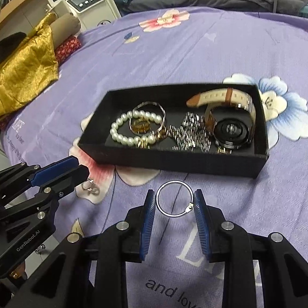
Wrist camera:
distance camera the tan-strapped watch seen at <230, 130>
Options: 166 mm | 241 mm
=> 166 mm
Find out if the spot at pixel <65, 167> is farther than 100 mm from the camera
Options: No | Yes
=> Yes
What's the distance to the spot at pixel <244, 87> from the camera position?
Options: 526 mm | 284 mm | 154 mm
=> 154 mm
